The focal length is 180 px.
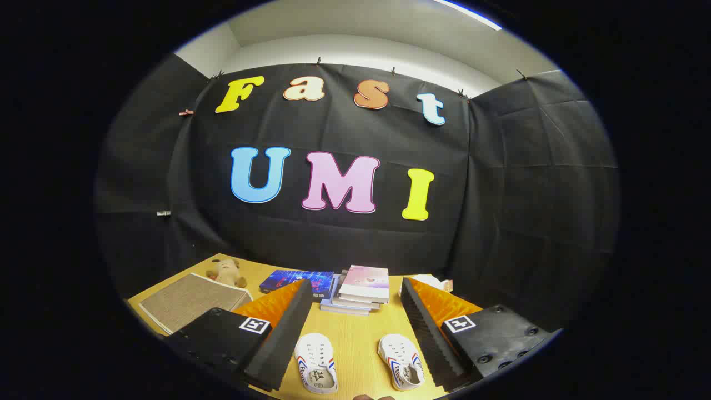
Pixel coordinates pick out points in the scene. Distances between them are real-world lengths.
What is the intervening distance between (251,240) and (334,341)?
745 mm

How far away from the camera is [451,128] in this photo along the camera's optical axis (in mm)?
942

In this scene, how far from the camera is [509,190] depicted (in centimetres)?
75.6

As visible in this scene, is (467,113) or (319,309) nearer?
(319,309)

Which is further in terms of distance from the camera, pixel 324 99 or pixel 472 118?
pixel 472 118

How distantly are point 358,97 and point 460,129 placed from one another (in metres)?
0.675

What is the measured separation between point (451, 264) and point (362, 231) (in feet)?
2.162

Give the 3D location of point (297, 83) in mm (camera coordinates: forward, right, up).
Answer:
(800, -380, 852)

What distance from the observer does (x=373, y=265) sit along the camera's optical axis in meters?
0.935

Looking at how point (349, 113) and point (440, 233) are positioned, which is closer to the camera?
point (349, 113)

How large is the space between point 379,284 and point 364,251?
13.79 inches

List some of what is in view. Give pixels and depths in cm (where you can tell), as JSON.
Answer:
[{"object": "blue book", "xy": [293, 276], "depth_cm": 64.0}, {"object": "flat beige woven panel", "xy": [186, 300]}, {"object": "small plush toy", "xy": [226, 271], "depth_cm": 52.5}]

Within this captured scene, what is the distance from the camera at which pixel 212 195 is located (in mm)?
791

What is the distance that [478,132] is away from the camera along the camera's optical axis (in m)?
0.932

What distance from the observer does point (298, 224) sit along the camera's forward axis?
87.1 centimetres

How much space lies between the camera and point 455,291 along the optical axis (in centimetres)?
96.2

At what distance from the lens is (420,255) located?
0.972m

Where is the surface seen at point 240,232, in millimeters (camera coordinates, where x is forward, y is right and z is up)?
(836, -661, -158)
